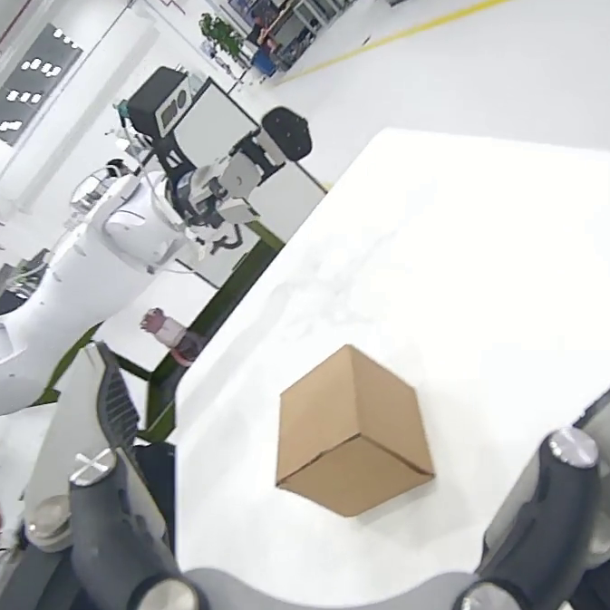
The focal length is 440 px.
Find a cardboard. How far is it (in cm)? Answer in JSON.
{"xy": [351, 446], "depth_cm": 27.2}
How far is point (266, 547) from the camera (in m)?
0.392
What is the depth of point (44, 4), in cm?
500.3
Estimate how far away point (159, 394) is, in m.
1.156
